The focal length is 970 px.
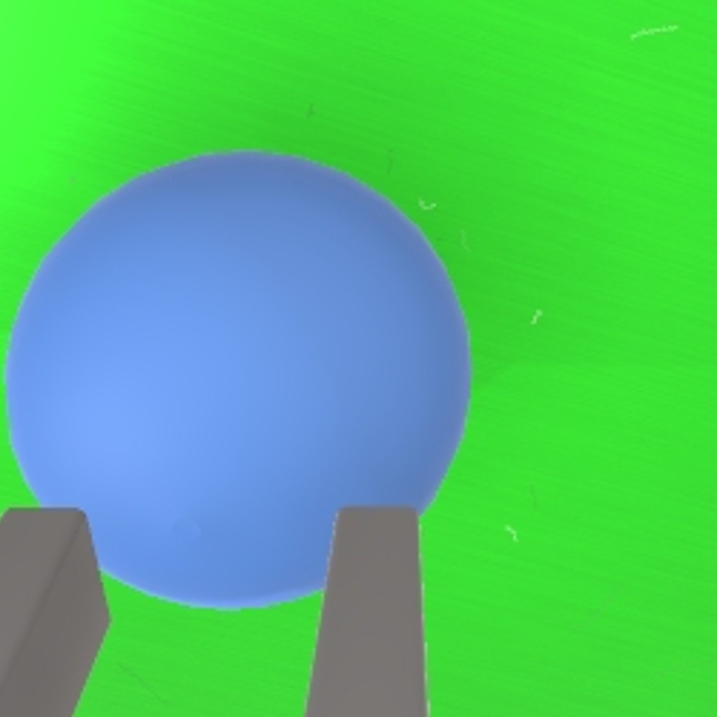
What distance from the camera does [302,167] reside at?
13.6 cm

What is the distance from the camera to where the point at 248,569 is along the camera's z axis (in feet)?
0.42

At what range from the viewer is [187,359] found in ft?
0.39

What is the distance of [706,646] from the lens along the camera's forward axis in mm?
218

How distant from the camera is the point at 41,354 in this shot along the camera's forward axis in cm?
12.7

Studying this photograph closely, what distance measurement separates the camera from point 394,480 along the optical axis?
128 millimetres

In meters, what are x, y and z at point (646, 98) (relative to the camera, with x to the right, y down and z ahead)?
(0.047, -0.043, 0.152)

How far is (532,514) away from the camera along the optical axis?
203 mm

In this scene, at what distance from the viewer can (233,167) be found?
0.435 feet
